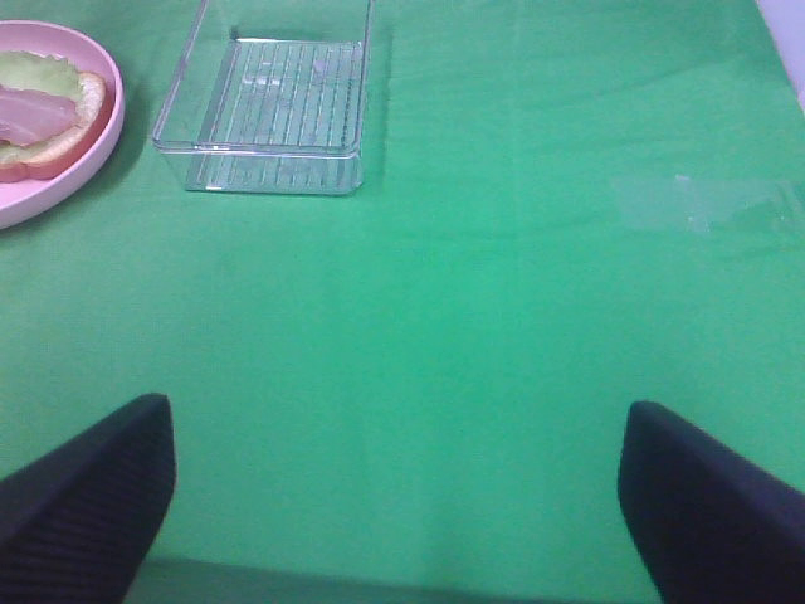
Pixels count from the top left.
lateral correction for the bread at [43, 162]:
left
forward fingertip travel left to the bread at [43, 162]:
32 cm
